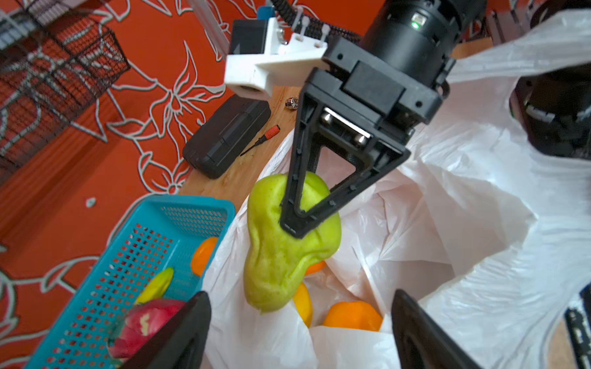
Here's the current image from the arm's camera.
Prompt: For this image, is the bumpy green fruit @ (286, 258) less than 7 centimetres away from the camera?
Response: No

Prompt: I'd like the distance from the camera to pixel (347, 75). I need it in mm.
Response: 114 millimetres

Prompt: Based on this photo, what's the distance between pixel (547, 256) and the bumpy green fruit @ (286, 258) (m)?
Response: 0.17 metres

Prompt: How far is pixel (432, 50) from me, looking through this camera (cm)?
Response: 13 centimetres

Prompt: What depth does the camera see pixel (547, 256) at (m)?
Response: 0.14 metres

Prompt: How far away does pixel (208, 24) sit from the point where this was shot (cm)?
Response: 70 centimetres

